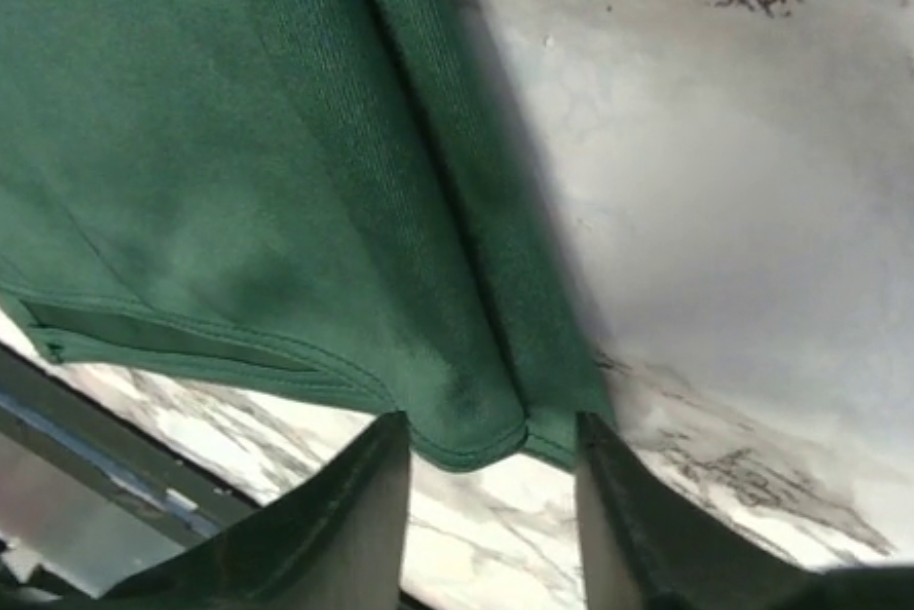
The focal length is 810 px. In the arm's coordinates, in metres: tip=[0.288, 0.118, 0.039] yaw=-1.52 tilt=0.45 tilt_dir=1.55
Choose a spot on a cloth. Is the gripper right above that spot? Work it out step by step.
Cloth: pixel (177, 109)
Where the gripper would land: (536, 354)
Error right in the image ≈ -0.080 m
Error up in the image ≈ 0.034 m
Image right, in the arm's axes = (cos(yaw), sin(yaw)) = (cos(-1.52), sin(-1.52)) = (0.051, -0.999)
Image up, in the arm's axes = (-sin(yaw), cos(yaw)) = (0.999, 0.051)
Move = error right · image right + error up · image up = -0.080 · (0.051, -0.999) + 0.034 · (0.999, 0.051) = (0.030, 0.082) m
Goal = tip + move = (0.288, 0.118) + (0.030, 0.082) = (0.318, 0.200) m
Distance to move = √(0.030² + 0.082²) = 0.087 m
Lined up (within 0.02 m)? 0.087 ≥ 0.02, so no
